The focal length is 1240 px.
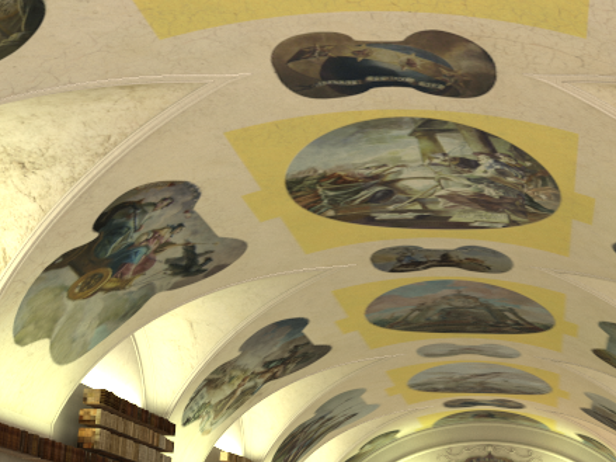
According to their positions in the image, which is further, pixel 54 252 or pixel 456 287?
pixel 456 287

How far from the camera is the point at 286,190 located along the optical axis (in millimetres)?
17380

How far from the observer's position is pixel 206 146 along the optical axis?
1544cm

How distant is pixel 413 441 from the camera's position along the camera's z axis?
131 ft

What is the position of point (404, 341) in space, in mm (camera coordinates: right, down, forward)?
(2136, 2451, 27417)

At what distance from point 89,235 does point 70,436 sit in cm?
479

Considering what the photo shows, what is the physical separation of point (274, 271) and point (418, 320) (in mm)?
5882

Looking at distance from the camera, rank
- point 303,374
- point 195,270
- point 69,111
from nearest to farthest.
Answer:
point 69,111
point 195,270
point 303,374

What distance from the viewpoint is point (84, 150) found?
48.6 feet

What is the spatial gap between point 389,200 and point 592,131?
4.57m

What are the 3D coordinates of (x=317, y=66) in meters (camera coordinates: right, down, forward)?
(0.12, -1.78, 13.78)

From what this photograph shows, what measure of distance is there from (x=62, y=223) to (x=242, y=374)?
9824mm

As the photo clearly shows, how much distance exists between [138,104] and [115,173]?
1.34m

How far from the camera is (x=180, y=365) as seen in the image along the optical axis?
2306 cm

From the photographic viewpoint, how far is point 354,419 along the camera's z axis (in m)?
34.2

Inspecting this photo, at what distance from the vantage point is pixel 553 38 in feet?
40.2

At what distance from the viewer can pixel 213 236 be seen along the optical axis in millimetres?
18263

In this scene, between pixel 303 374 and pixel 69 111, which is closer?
pixel 69 111

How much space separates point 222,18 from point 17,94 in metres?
2.18

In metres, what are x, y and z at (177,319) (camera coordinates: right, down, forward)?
(-2.30, 1.58, 22.45)

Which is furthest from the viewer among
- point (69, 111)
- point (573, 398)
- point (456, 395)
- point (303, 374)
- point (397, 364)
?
point (456, 395)

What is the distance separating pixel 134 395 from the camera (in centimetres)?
2275
